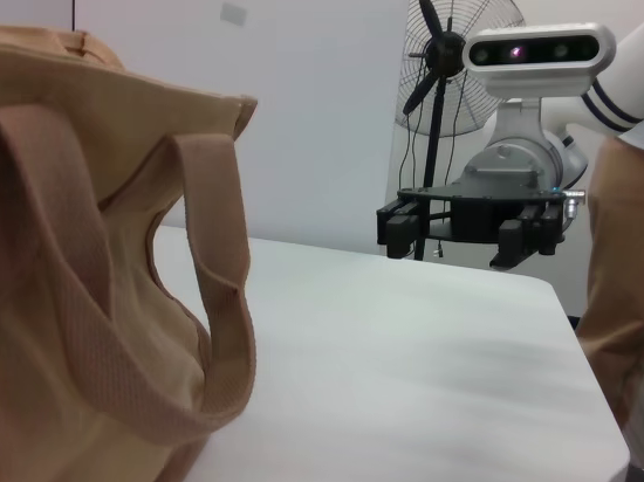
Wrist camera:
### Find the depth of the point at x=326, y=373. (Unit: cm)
approximately 54.6 cm

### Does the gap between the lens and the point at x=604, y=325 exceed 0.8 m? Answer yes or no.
yes

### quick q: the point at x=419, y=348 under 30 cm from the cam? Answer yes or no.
no

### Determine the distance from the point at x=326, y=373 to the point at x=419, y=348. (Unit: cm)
approximately 10.4 cm

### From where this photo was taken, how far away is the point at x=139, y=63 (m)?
approximately 0.892 m

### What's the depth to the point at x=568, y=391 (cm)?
approximately 55.6 cm

